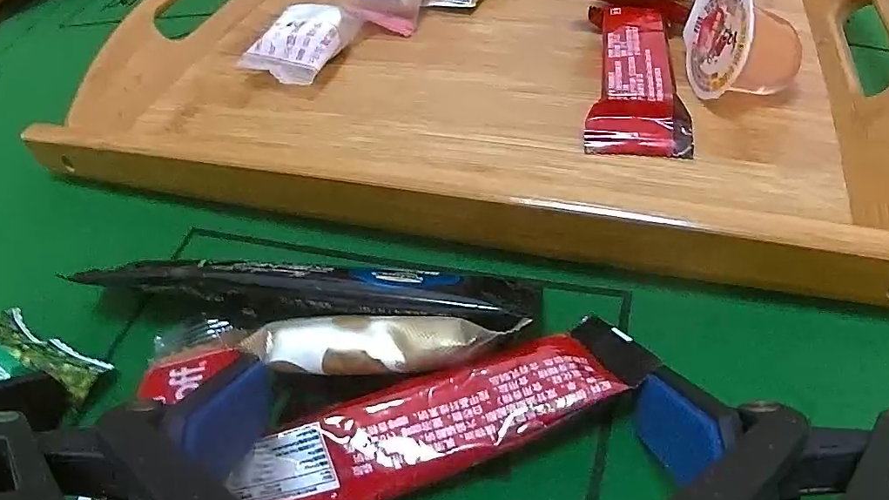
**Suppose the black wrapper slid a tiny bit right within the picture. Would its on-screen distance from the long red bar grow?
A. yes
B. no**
B

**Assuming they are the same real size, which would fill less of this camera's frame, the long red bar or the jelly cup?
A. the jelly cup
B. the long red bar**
A

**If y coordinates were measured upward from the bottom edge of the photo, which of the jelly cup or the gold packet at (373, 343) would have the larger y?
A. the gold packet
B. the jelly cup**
B

